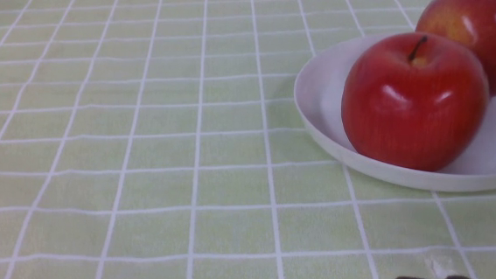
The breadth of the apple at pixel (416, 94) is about 7.9 cm.
